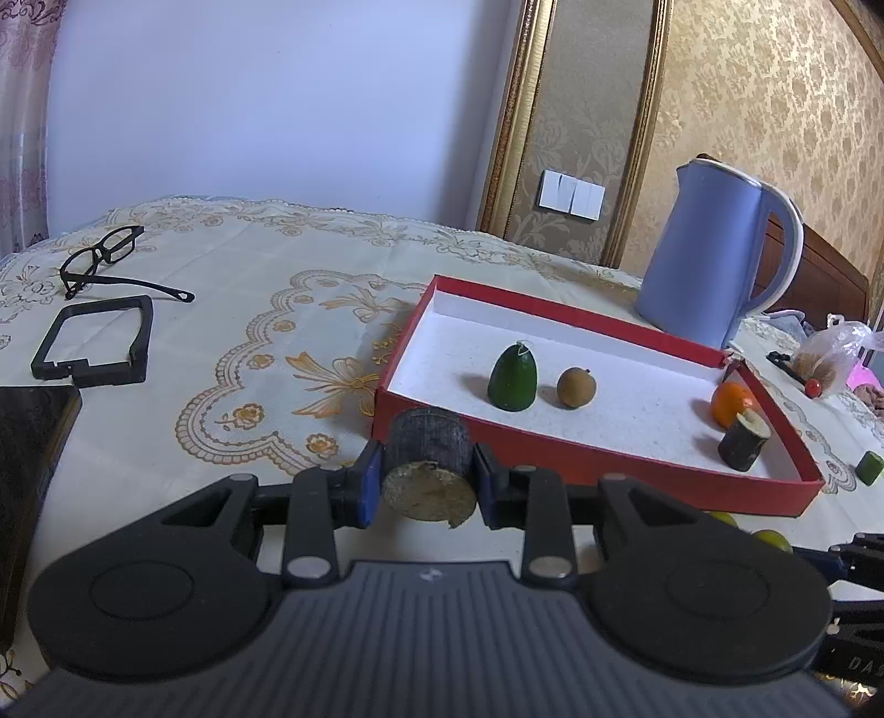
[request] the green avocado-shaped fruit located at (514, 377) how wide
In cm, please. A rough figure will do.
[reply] 3 cm
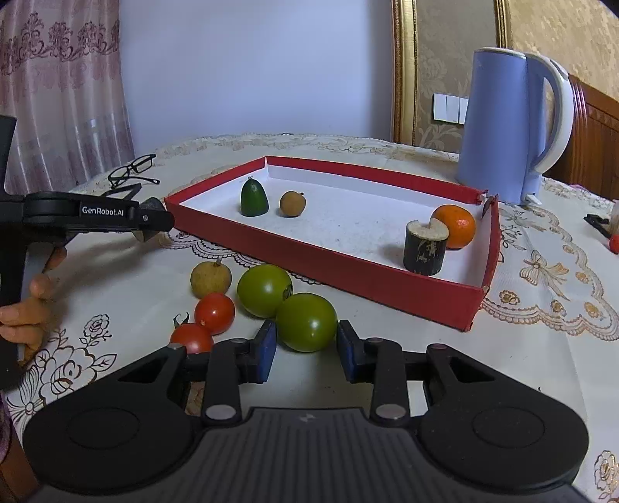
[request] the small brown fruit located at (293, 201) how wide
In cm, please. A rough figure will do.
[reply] 3 cm
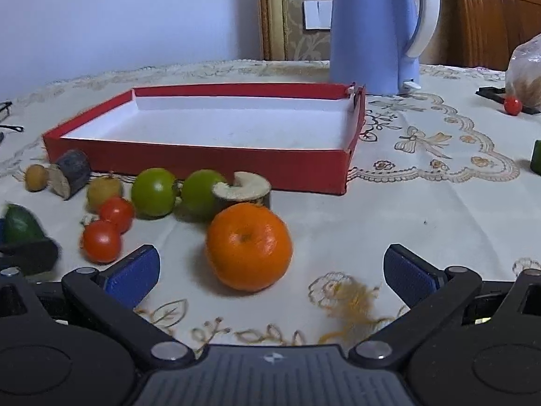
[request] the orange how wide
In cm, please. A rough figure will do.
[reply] 4 cm
